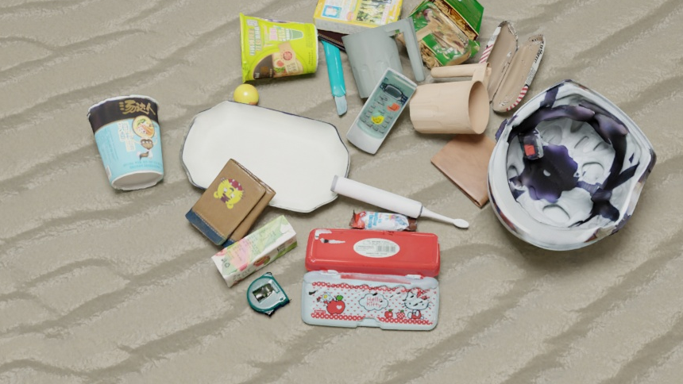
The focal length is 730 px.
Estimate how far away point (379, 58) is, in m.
1.127
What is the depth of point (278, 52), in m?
1.136
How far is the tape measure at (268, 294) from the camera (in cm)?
107.0
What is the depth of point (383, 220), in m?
1.107
